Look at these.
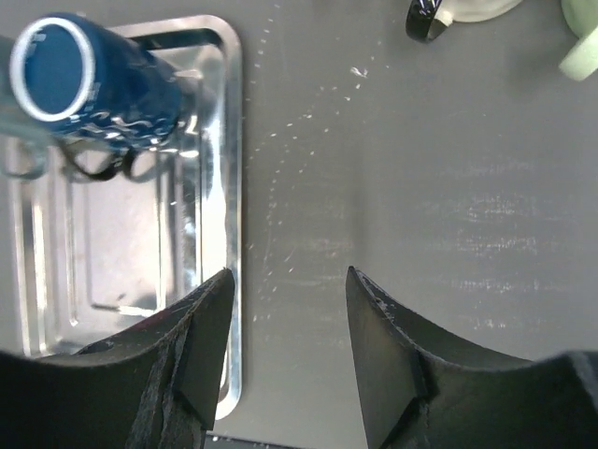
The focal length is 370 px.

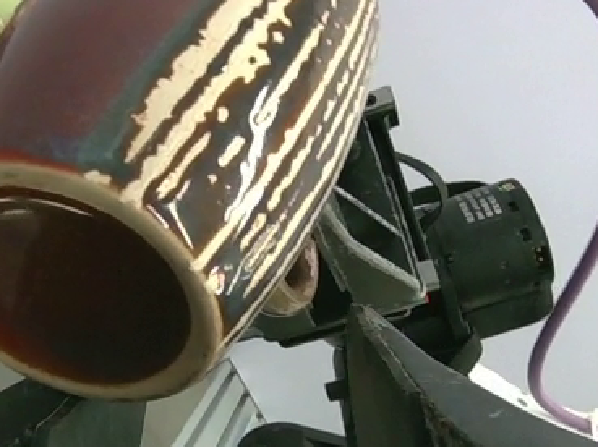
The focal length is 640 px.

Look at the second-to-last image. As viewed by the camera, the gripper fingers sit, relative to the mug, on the right.
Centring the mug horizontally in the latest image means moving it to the right.
